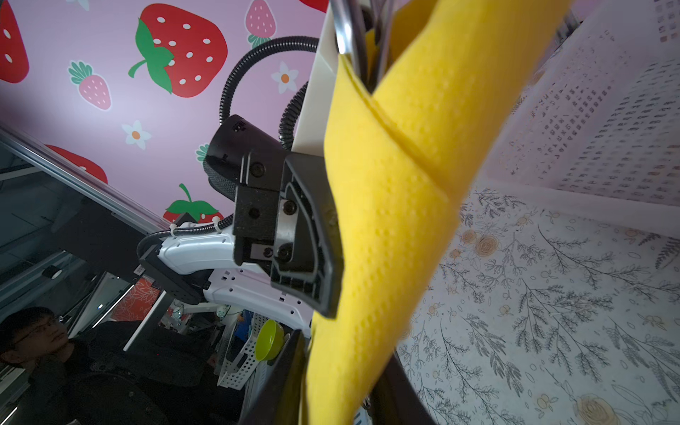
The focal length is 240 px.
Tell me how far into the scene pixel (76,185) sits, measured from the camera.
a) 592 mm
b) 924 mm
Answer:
a)
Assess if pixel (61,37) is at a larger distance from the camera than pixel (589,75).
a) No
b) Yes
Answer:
b)
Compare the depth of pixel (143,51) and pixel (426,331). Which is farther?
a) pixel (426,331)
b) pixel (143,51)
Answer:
b)
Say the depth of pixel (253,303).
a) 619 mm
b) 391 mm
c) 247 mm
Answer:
b)
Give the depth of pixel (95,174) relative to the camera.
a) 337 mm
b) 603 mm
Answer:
b)
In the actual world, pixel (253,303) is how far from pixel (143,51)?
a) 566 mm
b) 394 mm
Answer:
a)
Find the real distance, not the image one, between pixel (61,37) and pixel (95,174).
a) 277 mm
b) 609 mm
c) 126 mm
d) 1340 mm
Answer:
a)
